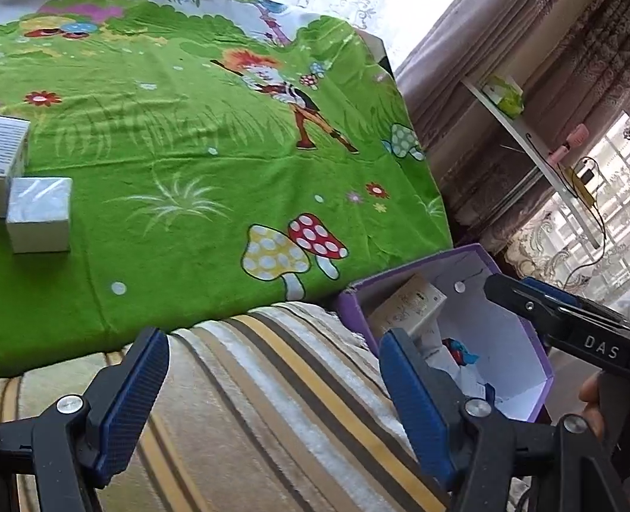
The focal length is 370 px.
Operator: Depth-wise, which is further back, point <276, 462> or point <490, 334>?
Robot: Point <490, 334>
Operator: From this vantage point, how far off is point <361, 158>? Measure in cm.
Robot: 49.8 centimeters
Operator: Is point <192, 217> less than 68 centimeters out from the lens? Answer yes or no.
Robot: Yes
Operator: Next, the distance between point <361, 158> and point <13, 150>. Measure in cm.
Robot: 42.2 centimeters
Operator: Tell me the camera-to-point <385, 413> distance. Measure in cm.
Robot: 18.5 centimeters
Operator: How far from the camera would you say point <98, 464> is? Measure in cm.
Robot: 5.9 centimeters
